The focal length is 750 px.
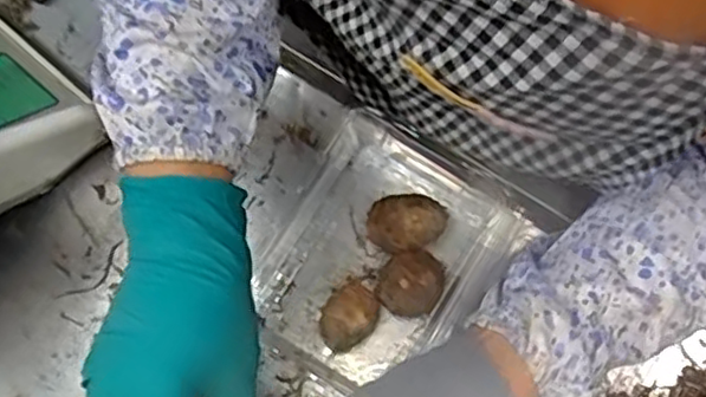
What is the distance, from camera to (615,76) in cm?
26.0

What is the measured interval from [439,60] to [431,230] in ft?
0.640

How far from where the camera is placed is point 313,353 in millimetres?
518

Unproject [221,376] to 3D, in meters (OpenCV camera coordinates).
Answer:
(-0.058, 0.079, 0.336)

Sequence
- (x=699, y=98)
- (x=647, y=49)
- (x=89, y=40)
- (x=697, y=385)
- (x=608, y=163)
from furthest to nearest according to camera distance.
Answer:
(x=89, y=40) > (x=697, y=385) > (x=608, y=163) > (x=699, y=98) > (x=647, y=49)

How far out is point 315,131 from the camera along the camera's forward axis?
55.4 centimetres

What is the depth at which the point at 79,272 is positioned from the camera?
54.2 cm

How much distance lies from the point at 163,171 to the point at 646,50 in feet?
0.714

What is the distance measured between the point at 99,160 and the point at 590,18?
41.4 centimetres

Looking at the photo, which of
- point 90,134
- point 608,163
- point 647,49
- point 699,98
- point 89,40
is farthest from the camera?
point 89,40

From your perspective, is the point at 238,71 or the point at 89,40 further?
the point at 89,40

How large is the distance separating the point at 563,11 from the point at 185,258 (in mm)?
197

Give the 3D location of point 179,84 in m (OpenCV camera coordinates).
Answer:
(-0.080, -0.053, 0.356)

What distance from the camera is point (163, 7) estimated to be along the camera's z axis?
14.19 inches

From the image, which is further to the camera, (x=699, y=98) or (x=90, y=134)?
(x=90, y=134)

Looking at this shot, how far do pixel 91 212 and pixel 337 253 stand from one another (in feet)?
0.595

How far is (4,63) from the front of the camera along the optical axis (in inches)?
21.60

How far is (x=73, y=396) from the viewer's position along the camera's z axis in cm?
52.2

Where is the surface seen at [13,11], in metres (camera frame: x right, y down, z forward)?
(-0.262, -0.145, 0.605)

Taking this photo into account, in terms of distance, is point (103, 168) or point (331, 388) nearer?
point (331, 388)

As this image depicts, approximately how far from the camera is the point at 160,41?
1.173 ft

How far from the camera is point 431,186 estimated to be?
1.759ft

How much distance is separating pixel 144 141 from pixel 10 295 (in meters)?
0.261
